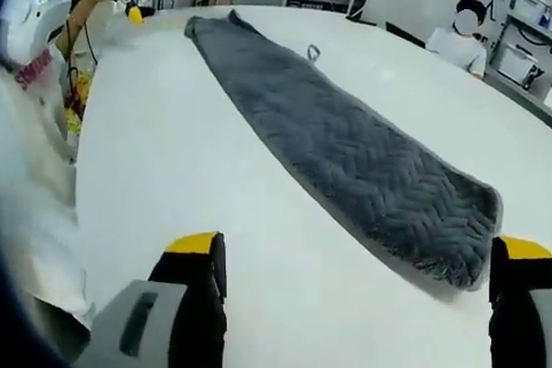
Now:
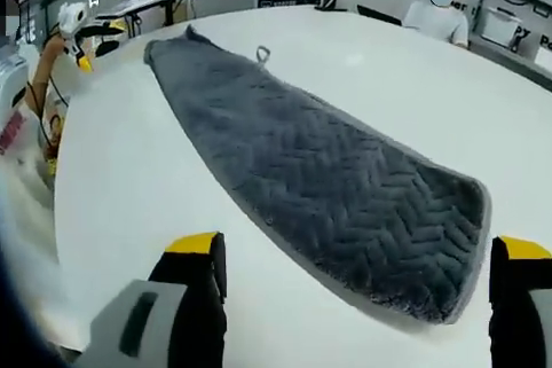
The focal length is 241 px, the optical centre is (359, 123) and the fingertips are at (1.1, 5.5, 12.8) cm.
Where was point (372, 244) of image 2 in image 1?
[416, 223]
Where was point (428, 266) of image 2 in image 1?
[460, 243]
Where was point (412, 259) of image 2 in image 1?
[446, 237]
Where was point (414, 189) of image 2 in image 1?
[443, 188]
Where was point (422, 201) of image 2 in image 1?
[449, 198]
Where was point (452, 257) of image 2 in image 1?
[477, 239]
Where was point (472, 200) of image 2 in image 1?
[488, 202]
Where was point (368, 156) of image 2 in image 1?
[407, 156]
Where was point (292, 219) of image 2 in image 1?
[350, 196]
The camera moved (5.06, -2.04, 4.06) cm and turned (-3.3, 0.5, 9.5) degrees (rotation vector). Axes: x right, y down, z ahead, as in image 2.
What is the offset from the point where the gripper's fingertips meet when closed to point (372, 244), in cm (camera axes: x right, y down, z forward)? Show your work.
In image 1: (416, 223)
Lens distortion: too large to triangulate
Depth ≈ 15.8 cm
Right of the camera ≈ 1.0 cm
Down from the camera ≈ 8.8 cm
Offset = (right, down, depth) - fingertips = (1.0, 8.8, 15.8) - (1.1, 5.5, 12.8) = (-0.1, 3.3, 3.0) cm
Between the fingers? no
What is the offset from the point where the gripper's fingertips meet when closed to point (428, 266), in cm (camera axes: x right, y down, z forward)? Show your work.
In image 1: (460, 243)
Lens distortion: too large to triangulate
Depth ≈ 13.7 cm
Right of the camera ≈ 4.7 cm
Down from the camera ≈ 9.7 cm
Offset = (right, down, depth) - fingertips = (4.7, 9.7, 13.7) - (1.1, 5.5, 12.8) = (3.6, 4.2, 0.9) cm
Between the fingers? no
